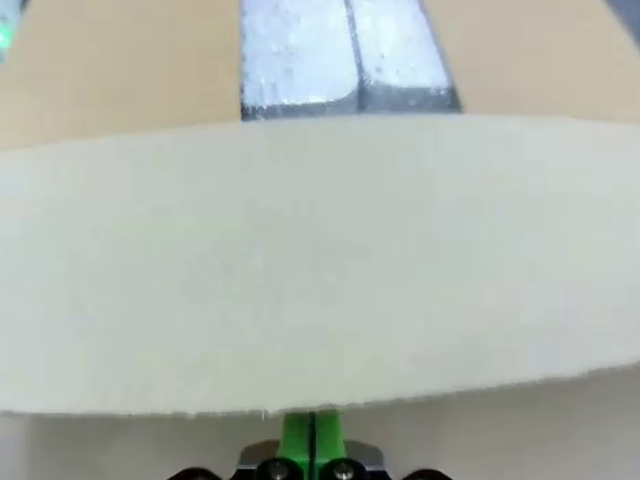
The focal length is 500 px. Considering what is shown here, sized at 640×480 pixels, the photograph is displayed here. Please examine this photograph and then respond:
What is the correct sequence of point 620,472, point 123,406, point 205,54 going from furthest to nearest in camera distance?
point 620,472 > point 205,54 > point 123,406

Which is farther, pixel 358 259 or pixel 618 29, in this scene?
pixel 618 29

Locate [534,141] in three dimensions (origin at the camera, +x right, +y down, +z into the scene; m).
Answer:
(0.078, -0.036, 0.167)

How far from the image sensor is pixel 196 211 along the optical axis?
13.7cm

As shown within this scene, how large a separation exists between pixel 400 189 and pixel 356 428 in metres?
0.140

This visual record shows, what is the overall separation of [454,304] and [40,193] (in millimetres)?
129

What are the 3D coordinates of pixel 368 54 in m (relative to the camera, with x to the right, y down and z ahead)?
(0.027, -0.102, 0.258)

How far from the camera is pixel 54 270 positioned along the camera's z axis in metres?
0.121

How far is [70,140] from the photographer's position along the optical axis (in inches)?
6.86

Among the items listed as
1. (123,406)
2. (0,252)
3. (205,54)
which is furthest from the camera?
(205,54)

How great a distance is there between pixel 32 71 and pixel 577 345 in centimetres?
23.8

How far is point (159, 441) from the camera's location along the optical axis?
0.224 m

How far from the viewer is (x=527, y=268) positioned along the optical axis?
124mm

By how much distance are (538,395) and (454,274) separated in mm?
169

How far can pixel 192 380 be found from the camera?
0.100 m

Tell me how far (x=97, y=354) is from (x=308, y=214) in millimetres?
67

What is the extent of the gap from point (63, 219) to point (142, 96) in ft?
0.242

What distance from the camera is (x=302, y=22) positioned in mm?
268

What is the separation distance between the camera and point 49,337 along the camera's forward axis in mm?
106

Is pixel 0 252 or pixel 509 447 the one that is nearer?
pixel 0 252

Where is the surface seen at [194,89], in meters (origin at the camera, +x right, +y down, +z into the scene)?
(-0.049, -0.061, 0.189)

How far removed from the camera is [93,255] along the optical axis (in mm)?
125

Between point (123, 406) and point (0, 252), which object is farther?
point (0, 252)
